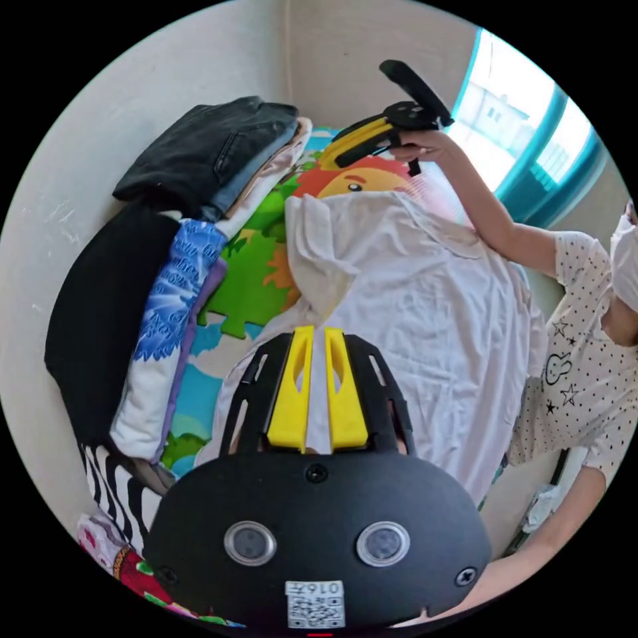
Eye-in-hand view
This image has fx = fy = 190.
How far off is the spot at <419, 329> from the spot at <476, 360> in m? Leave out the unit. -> 0.13
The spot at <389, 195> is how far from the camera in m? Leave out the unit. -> 0.33
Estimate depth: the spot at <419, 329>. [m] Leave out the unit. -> 0.27
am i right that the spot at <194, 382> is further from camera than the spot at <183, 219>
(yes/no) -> Yes
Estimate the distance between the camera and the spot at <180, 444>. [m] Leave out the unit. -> 0.24
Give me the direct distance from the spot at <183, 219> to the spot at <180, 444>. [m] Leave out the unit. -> 0.38
